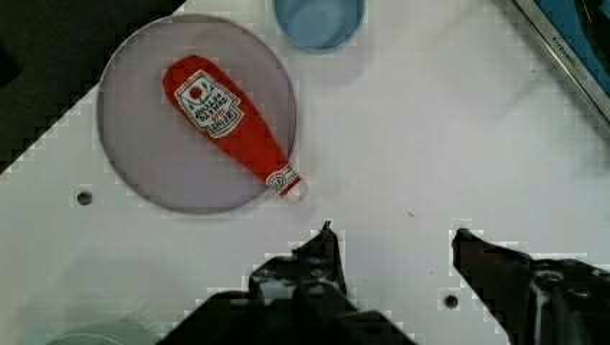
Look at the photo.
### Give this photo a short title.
Red bottle on a round plate

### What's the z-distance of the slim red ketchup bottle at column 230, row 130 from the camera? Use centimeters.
about 50.9 cm

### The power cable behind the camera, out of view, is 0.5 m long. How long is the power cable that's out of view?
The power cable is 0.5 m long.

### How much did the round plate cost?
Can't tell from the photo

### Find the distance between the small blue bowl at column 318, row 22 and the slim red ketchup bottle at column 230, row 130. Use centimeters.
about 17.3 cm

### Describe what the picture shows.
A black gripper is over a white surface with a red ketchup bottle on a mauve-grey plate, a blue bowl at the top edge and a pale green round item at the bottom left.

